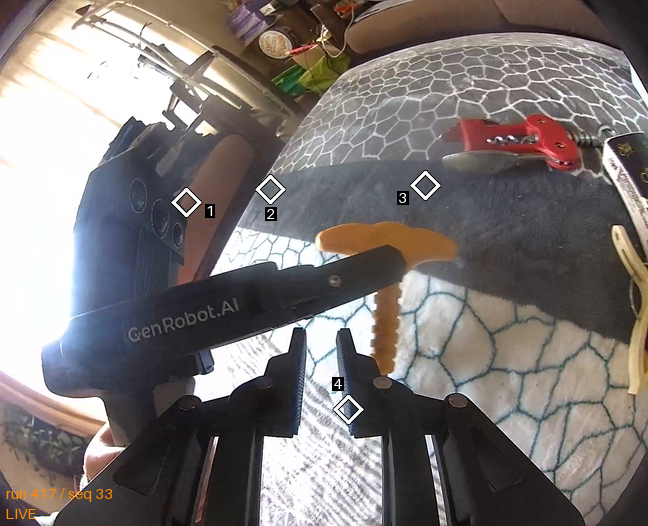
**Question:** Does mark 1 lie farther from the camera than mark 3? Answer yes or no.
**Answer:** Yes.

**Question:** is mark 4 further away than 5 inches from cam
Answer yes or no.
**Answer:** No.

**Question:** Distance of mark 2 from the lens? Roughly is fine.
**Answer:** 13 inches, roughly.

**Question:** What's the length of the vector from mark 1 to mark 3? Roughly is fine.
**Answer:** Approximately 30 inches.

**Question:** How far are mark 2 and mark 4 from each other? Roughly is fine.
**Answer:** Around 12 inches.

